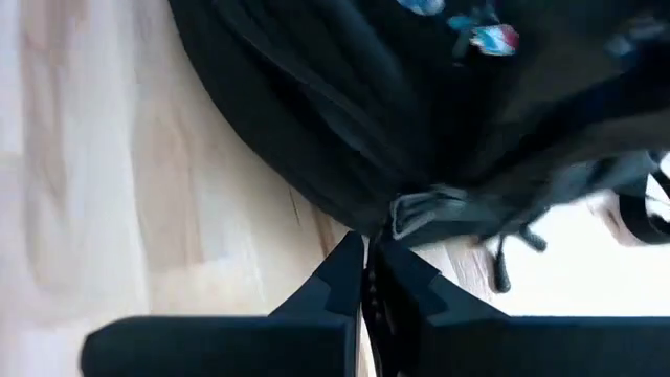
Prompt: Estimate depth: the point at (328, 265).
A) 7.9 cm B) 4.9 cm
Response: A

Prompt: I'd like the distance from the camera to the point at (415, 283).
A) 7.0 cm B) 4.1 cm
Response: A

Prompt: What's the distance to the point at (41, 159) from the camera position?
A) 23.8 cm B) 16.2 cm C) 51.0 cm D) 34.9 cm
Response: B

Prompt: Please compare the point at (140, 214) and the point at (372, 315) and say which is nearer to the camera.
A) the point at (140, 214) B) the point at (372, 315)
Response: B

